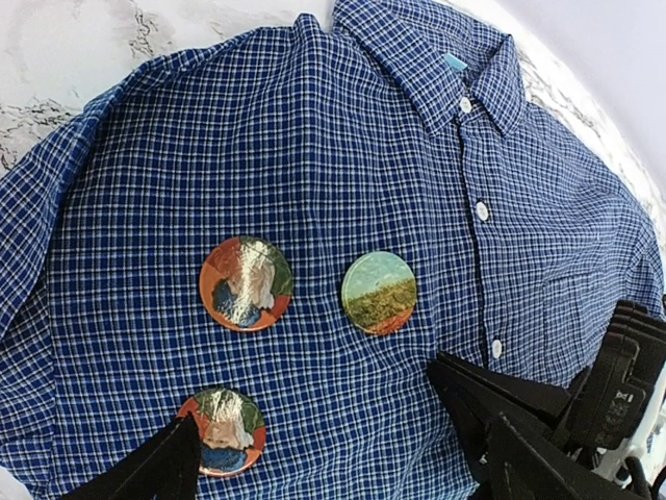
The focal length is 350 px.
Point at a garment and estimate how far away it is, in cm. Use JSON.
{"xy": [331, 146], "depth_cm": 18.3}
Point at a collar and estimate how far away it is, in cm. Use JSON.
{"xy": [408, 35], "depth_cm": 20.1}
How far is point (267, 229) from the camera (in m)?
0.167
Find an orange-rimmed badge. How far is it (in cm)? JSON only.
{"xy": [246, 281], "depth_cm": 15.8}
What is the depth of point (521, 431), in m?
0.075
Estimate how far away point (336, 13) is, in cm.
19.4
